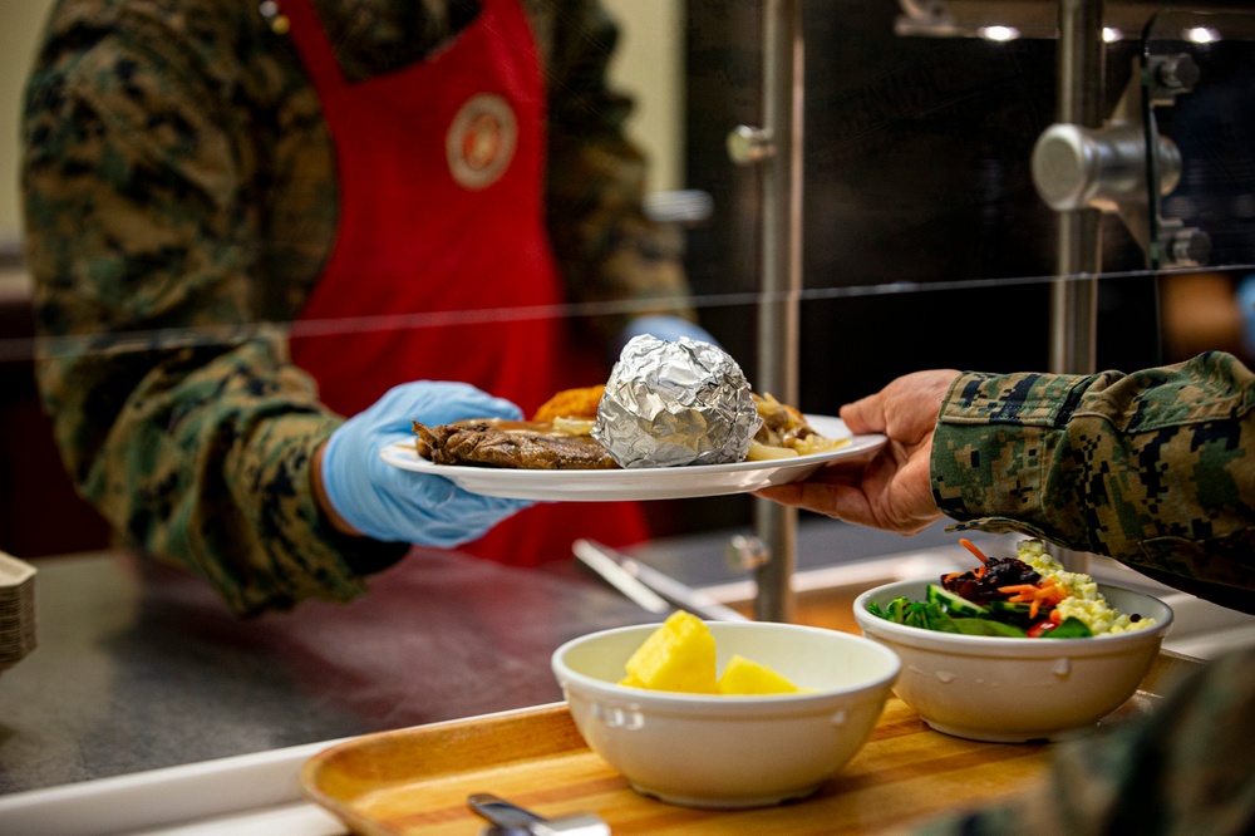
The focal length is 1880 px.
Checking the salad bowl at 1014,669 against the blue latex glove at 400,488, the farther from the camera turns out to be the blue latex glove.
The blue latex glove at 400,488 and the white plate at 639,476 are 342 mm apart.
The white plate at 639,476 has a depth from the camera of 926 mm.
Taking depth into account, the salad bowl at 1014,669 and the white ceramic bowl at 731,724 are 158 mm apart.
Seen from the camera, the white ceramic bowl at 731,724 lies at a depth of 789 mm.
The depth of pixel 781,92 is 1484 mm.
Between pixel 985,47 and pixel 592,716, the distance is 636 mm.
The vector from pixel 1171,181 to pixel 781,92 has a length of 397 mm.
